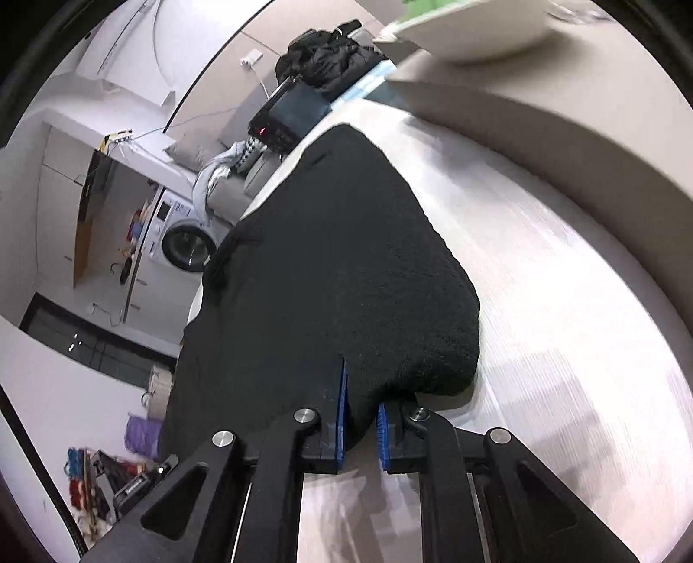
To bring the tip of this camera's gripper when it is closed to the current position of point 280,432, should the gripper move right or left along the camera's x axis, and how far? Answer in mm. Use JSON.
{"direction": "left", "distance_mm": 24}

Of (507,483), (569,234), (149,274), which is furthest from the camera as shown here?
(149,274)

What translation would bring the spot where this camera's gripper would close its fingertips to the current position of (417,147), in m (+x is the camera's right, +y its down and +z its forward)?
(0.049, -0.163, 0.069)

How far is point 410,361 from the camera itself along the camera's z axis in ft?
0.339

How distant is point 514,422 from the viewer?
8.5 centimetres

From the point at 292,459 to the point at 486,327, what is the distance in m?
0.097

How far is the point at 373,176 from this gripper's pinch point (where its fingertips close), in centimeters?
15.5

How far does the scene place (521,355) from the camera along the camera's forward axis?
3.76 inches

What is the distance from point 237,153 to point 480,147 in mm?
1828

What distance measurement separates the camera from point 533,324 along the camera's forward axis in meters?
0.097

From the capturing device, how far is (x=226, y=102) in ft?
5.289

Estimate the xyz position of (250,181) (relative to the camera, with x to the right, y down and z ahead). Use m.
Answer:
(-0.677, -0.730, 1.489)

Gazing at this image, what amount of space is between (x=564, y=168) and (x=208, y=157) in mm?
2276

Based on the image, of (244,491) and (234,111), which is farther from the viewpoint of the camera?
(234,111)

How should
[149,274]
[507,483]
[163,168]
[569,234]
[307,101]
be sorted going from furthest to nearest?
[149,274]
[163,168]
[307,101]
[569,234]
[507,483]

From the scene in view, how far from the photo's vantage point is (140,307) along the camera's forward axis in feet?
7.575

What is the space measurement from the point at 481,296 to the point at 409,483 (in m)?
0.097

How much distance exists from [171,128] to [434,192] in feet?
8.794

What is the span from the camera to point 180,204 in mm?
1660

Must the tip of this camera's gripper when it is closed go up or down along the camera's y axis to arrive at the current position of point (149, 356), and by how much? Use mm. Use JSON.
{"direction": "down", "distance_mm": 677}

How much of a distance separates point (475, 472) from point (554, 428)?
4.1 centimetres

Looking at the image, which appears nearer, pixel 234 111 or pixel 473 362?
pixel 473 362

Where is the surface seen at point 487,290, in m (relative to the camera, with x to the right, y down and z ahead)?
(0.063, -0.003, 0.120)

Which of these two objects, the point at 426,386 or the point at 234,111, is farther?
the point at 234,111

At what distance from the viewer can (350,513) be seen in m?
0.113

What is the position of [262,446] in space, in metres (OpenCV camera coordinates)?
(-0.027, 0.043, 0.065)

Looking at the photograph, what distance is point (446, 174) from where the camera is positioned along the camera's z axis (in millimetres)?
165
